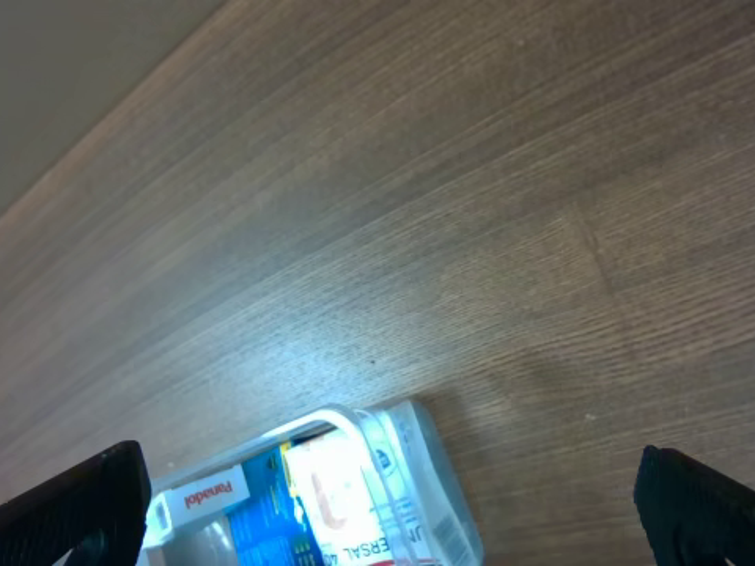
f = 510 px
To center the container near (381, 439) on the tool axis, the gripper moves 0.6 inches to the left and 5.1 inches down.
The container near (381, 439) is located 7.9 inches from the end effector's fingertips.
